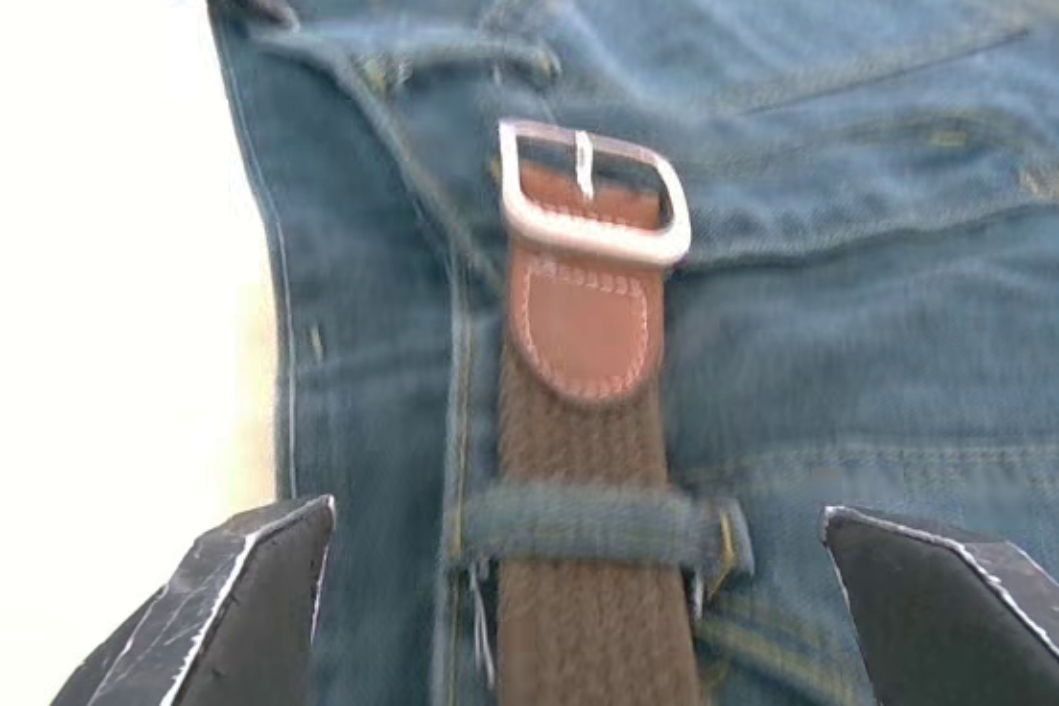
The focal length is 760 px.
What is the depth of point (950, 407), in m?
0.156
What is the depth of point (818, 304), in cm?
17.3
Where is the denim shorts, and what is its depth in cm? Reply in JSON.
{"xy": [908, 294], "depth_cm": 17.6}
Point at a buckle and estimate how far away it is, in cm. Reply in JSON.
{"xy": [626, 244], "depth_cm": 16.1}
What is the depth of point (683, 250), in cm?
16.6
